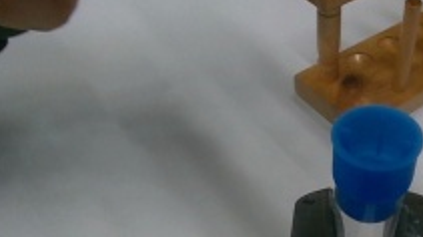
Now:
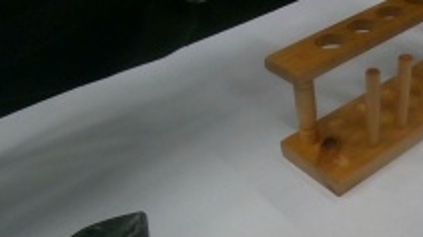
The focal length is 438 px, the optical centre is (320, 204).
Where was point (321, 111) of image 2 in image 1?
[344, 44]
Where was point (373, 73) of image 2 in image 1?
[414, 3]
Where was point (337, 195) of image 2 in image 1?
hidden
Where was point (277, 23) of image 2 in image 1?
out of view
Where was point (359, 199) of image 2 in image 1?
hidden
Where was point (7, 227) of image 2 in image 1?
out of view
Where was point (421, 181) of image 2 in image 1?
out of view
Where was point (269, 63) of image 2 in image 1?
out of view
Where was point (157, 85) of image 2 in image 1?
out of view
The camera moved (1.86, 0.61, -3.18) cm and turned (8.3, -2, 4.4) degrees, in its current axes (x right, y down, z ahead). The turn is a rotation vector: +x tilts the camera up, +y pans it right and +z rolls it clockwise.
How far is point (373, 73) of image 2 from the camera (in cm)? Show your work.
Same point in image 1: (414, 3)
Lens distortion: small
With the camera's turn undone = (414, 3) rotated by (-8.3, 2, -4.4) degrees = (412, 68)
Parallax in x = 412 − 373 = 39 px
Pixels from centre = 412 − 320 = 92 px
Depth = (focal length × move right − pixels from centre × move ahead) ÷ parallax = (438 × 1.86 − 92 × (-3.18)) ÷ 39 = (814.68 − (-292.56)) ÷ 39 = 1107.24 ÷ 39 = 28.4 cm
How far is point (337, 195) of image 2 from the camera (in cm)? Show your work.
Same point in image 1: hidden, so can't triangulate
Depth by eye ≈ 31.0 cm
